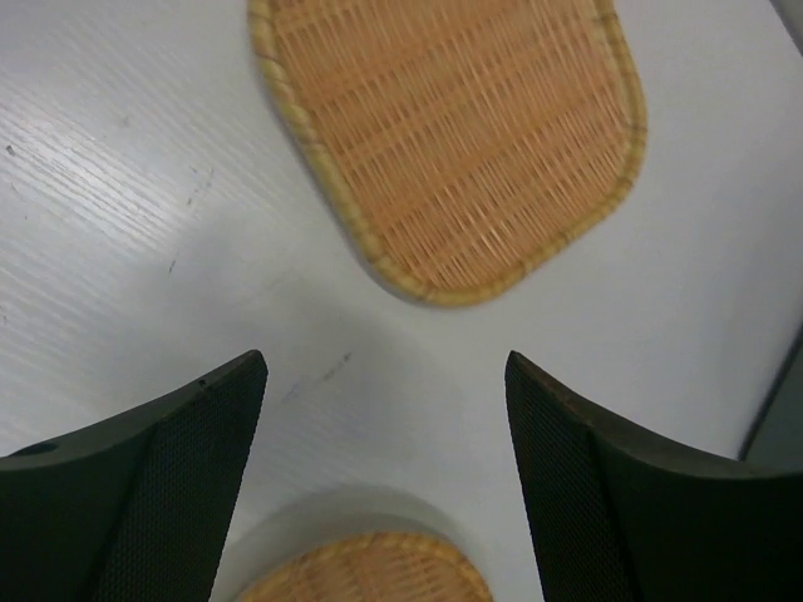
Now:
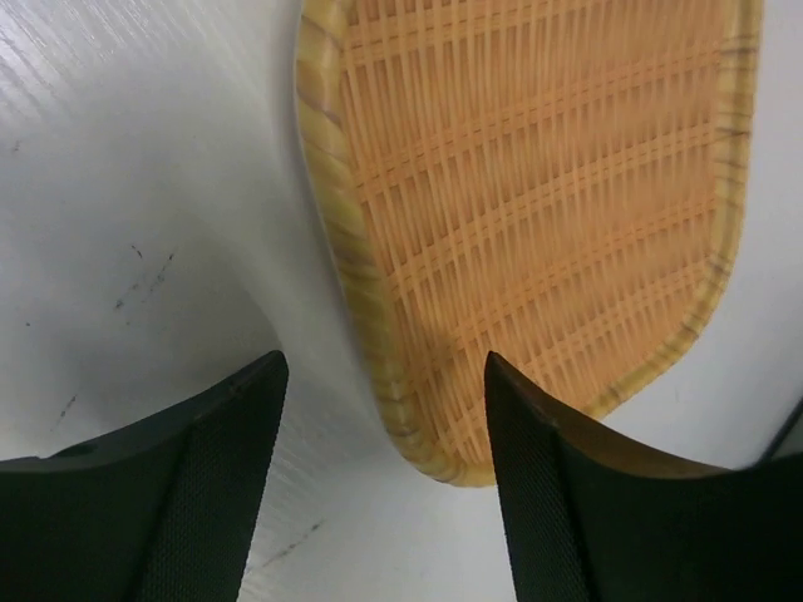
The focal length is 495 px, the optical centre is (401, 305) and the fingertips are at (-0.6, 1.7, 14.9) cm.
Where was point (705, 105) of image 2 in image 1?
[572, 7]
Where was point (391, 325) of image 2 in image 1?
[350, 186]
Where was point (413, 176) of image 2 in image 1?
[344, 94]
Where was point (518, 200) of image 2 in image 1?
[434, 103]
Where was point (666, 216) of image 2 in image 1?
[571, 95]
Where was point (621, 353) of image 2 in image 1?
[563, 205]
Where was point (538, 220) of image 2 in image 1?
[457, 115]
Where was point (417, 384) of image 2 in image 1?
[383, 229]
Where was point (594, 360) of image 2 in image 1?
[538, 213]
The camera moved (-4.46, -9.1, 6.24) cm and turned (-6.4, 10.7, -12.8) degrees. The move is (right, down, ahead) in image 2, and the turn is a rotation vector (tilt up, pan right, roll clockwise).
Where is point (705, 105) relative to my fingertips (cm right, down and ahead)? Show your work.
Same point in image 1: (572, 7)
Lens distortion: small
Without the rotation = (572, 7) rotated by (6.4, -10.7, 12.8) degrees = (550, -16)
Disparity in x = 550 − 705 = -155 px
Pixels from centre = 550 − 401 = 149 px
Depth = (focal length × move right − pixels from centre × move ahead) / disparity = (495 × (-4.46) − 149 × 6.24) / (-155) = (-2207.7 − 929.76) / (-155) = -3137.46 / (-155) = 20.2 cm
Right of the camera ≈ 12.6 cm
Down from the camera ≈ -8.3 cm
Offset = (right, down, depth) − fingertips = (12.6, -8.3, 20.2) − (-0.6, 1.7, 14.9) = (13.2, -10.0, 5.3) cm
If I closed now, would that point be between the fingertips? no
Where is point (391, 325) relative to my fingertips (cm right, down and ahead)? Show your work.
Same point in image 1: (350, 186)
Lens distortion: small
Without the rotation = (350, 186) rotated by (6.4, -10.7, 12.8) degrees = (287, 101)
Disparity in y = 101 − 325 = -224 px
Pixels from centre = 101 − 305 = -204 px
Depth = (focal length × move down − pixels from centre × move ahead) / disparity = (495 × (-9.1) − (-204) × 6.24) / (-224) = (-4504.5 − (-1272.96)) / (-224) = -3231.54 / (-224) = 14.4 cm
Right of the camera = (x − centre x) × depth / focal length = (391 − 401) × 14.4 / 495 = -0.3 cm
Down from the camera = (y − centre y) × depth / focal length = (325 − 305) × 14.4 / 495 = 0.6 cm
Offset = (right, down, depth) − fingertips = (-0.3, 0.6, 14.4) − (-0.6, 1.7, 14.9) = (0.3, -1.1, -0.5) cm
If I closed now, would that point be between the fingertips? maybe
